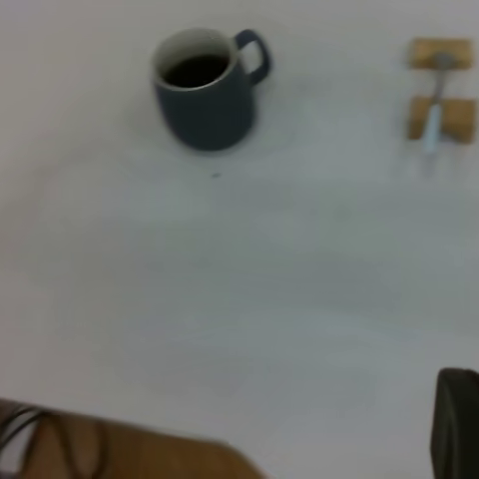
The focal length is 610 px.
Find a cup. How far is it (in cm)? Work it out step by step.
Location: (207, 99)
Opposite edges: (208, 151), (212, 30)
Span in pixels = sqrt((212 - 208)^2 + (151 - 30)^2) = 121 px
Physical span: about 11.1 cm
Distance from the camera = focal length * physical span / span in pixels = 610 * 11.1 / 121 = 56.0 cm
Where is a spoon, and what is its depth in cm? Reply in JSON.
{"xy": [435, 99], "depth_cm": 57.2}
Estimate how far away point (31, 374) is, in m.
0.511
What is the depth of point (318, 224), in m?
0.552
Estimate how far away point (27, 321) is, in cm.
53.5
